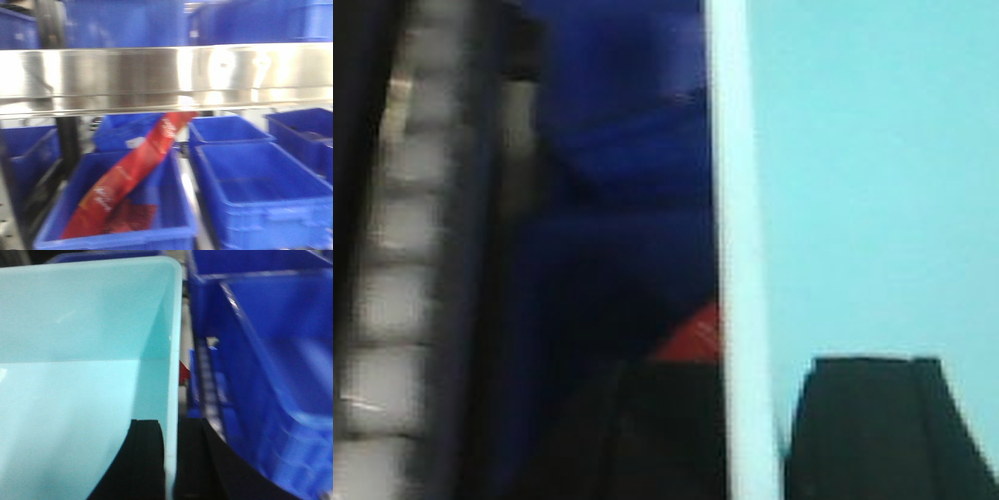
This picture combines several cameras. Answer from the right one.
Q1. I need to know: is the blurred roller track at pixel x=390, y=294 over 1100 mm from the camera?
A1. No

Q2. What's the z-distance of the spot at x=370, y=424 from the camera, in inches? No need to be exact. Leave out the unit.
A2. 18

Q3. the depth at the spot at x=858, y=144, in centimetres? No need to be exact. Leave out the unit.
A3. 23

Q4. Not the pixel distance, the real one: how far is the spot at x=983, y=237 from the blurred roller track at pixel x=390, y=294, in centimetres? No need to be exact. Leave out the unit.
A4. 32

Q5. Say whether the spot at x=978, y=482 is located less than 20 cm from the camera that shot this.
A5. Yes

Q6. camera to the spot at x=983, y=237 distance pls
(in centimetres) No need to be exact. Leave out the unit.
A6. 22

